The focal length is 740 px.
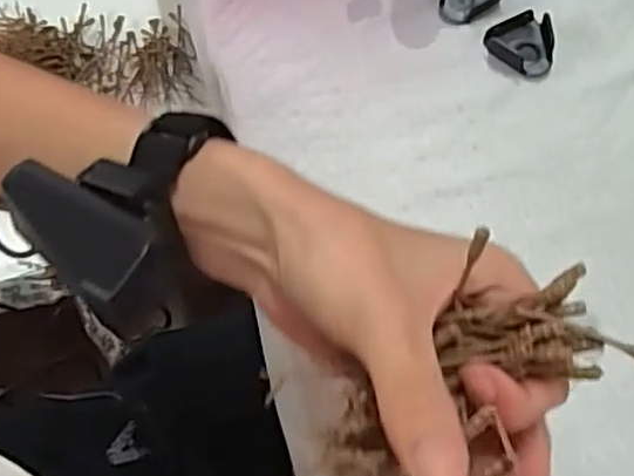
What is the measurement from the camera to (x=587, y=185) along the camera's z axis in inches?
14.55

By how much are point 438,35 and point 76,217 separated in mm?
234

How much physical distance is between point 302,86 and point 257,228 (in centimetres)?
15.5

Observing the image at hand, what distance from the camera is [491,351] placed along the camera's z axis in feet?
0.831

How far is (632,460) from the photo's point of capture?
33.0 centimetres

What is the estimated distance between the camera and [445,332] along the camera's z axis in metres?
0.253

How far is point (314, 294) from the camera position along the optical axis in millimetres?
249

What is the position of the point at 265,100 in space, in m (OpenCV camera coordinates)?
(-0.027, -0.077, 0.410)

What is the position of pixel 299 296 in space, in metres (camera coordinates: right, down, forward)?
(-0.004, 0.018, 0.255)

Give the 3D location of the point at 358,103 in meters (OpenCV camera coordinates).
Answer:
(0.024, -0.075, 0.406)

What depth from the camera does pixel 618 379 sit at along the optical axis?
342 mm

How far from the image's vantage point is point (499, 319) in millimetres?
255

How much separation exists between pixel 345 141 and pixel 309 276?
16.4cm

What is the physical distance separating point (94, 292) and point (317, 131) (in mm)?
178

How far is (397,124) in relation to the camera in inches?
15.71

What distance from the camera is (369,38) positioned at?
0.420m

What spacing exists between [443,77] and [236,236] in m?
0.179
